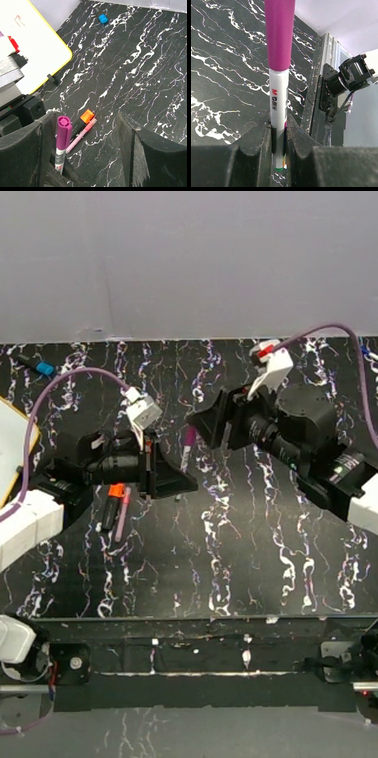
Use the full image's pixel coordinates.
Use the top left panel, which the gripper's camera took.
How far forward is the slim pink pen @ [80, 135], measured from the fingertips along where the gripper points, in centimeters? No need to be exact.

13cm along the approach axis.

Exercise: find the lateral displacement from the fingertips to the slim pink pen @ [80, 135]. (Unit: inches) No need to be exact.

Looks like 1in left.

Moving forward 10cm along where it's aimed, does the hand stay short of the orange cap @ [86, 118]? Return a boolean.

True

